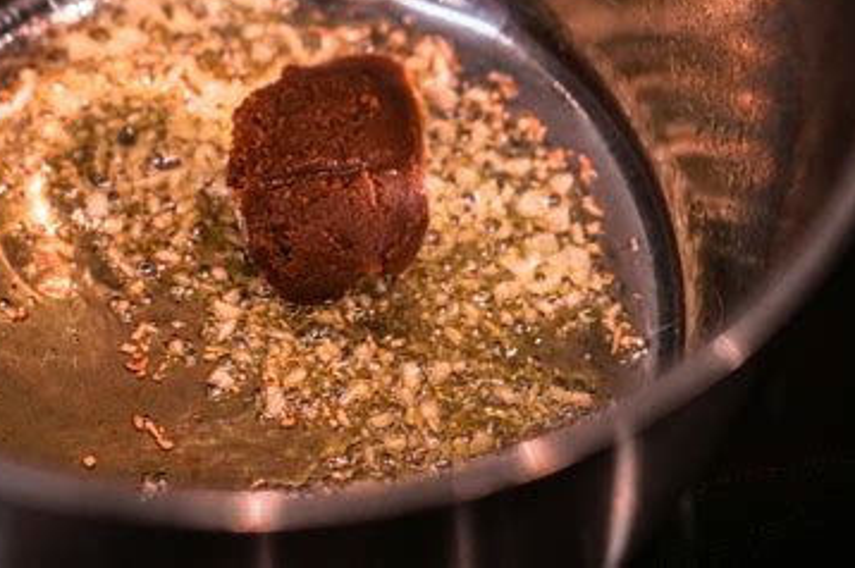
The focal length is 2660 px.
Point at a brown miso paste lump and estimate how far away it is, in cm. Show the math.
Pixel: (330, 175)
Endpoints: (311, 301), (347, 58)
Size in the image = sqrt((347 - 311)**2 + (301 - 58)**2) = 246 px
True size ~ 4.2 cm
Distance = focal length * true size / size in the image = 2660 * 4.2 / 246 = 45.4 cm
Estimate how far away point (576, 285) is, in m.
0.46
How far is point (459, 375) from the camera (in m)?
0.45
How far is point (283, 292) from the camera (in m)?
0.46
